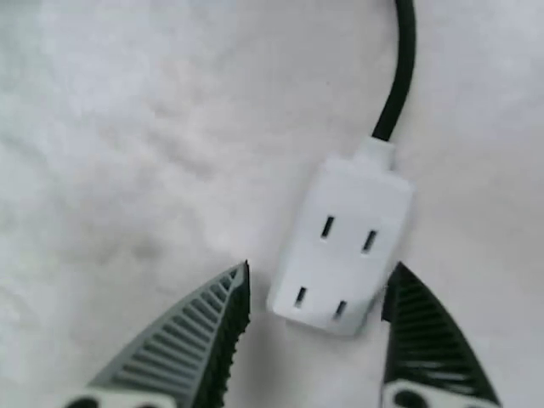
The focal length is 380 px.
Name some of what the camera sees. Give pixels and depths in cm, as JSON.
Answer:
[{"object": "white outlet socket", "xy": [339, 256], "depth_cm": 12.4}]

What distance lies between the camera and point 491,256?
124 millimetres

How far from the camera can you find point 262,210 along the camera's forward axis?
0.132m

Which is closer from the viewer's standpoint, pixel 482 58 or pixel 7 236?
pixel 482 58

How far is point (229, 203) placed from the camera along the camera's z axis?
0.133 m

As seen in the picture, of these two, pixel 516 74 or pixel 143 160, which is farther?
pixel 143 160

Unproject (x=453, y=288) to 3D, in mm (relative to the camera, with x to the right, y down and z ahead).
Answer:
(60, 28, 129)

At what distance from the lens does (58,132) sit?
135 mm

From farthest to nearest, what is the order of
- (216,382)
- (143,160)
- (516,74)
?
(143,160), (516,74), (216,382)

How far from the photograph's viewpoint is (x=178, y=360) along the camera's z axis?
8.6 centimetres

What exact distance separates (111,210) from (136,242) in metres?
0.015

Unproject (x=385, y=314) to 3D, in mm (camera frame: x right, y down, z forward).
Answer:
(33, 33, 114)

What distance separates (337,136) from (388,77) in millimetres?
23

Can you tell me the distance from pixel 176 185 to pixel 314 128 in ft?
0.168

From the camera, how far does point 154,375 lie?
8.2 centimetres

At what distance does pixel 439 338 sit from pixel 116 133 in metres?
0.116

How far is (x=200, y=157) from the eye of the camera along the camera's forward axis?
130mm

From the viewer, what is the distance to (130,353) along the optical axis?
0.285ft
